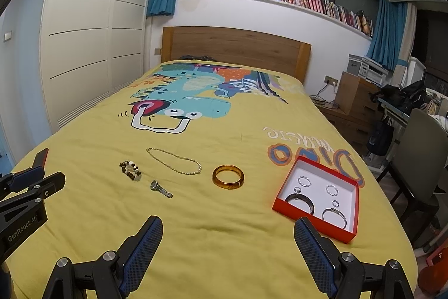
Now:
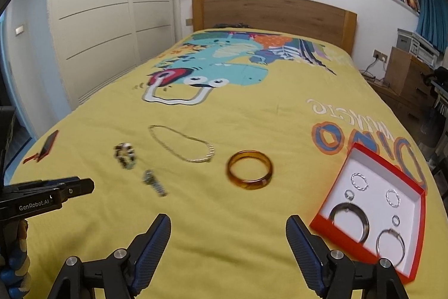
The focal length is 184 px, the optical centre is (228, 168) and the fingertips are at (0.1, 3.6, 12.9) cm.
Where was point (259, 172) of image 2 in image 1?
[235, 178]
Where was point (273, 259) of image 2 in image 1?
[253, 228]
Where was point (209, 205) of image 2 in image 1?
[204, 200]
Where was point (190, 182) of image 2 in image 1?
[188, 187]
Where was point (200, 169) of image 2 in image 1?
[194, 178]
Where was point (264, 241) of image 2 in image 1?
[245, 217]
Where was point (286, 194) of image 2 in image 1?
[253, 191]
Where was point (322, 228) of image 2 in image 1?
[281, 209]
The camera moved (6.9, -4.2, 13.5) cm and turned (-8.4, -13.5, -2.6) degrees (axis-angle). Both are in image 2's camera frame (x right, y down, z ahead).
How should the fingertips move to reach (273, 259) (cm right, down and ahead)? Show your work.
Same point in image 1: (253, 228)
Lens distortion: too large to triangulate
Depth: about 20.3 cm
Right of the camera: about 5.6 cm
Down from the camera: about 11.3 cm
Offset = (right, down, depth) - fingertips = (5.6, 11.3, 20.3) - (0.1, 3.6, 12.9) = (5.5, 7.7, 7.4) cm
Between the fingers? no
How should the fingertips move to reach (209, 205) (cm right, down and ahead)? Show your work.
Same point in image 1: (204, 200)
Lens distortion: small
With the camera's turn undone = (204, 200) rotated by (8.4, 13.5, 2.6) degrees = (247, 172)
Shift in x = 247 - 209 = 38 px
Pixels from centre = 247 - 228 = 19 px
Depth = (focal length * move right - pixels from centre * move ahead) / shift = (184 * 6.9 - 19 * 13.5) / 38 = (1269.6 - 256.5) / 38 = 1013.1 / 38 = 26.7 cm
Right of the camera = (x - centre x) * depth / focal length = (209 - 228) * 26.7 / 184 = -2.8 cm
Down from the camera = (y - centre y) * depth / focal length = (205 - 168) * 26.7 / 184 = 5.4 cm
Offset = (right, down, depth) - fingertips = (-2.8, 5.4, 26.7) - (0.1, 3.6, 12.9) = (-2.9, 1.8, 13.8) cm
Between the fingers? no
